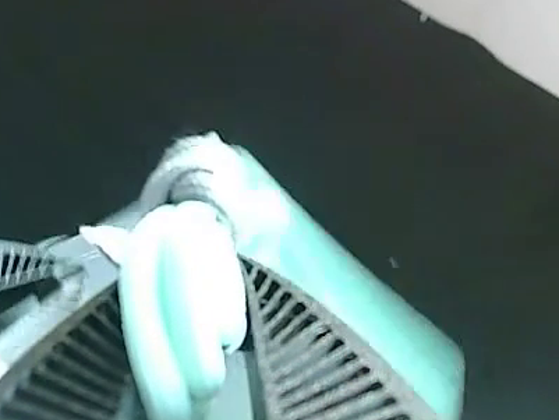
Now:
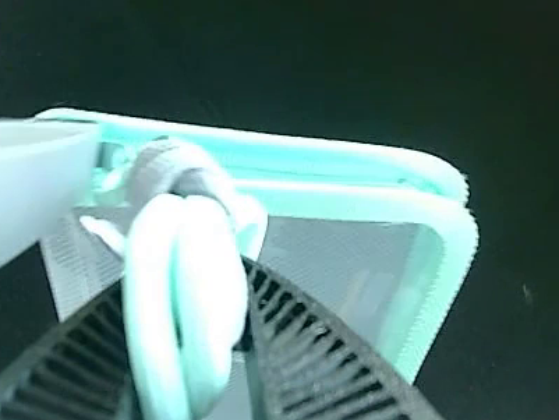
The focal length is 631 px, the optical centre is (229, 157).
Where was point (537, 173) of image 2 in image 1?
[394, 162]
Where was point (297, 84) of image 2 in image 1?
[181, 113]
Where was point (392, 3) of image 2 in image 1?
[259, 33]
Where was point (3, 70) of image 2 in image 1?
out of view
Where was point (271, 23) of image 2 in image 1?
[153, 62]
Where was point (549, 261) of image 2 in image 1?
[410, 234]
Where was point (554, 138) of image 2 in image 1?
[405, 131]
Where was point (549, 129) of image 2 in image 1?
[401, 123]
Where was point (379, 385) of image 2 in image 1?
on the gripper
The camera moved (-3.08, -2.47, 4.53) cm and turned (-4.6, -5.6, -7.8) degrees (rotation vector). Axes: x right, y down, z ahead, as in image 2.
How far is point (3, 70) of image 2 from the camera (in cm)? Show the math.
Same point in image 1: out of view, so can't triangulate
Depth by eye ≈ 48.1 cm
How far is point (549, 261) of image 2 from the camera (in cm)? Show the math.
Same point in image 1: (410, 234)
Lens distortion: small
Without the rotation = (410, 234) rotated by (4.6, 5.6, 7.8) degrees = (468, 213)
Disparity in x = 468 − 549 = -81 px
Pixels from centre = 468 − 229 = 239 px
Depth = (focal length × move right − pixels from centre × move ahead) / disparity = (631 × (-3.08) − 239 × 4.53) / (-81) = (-1943.48 − 1082.67) / (-81) = -3026.15 / (-81) = 37.4 cm
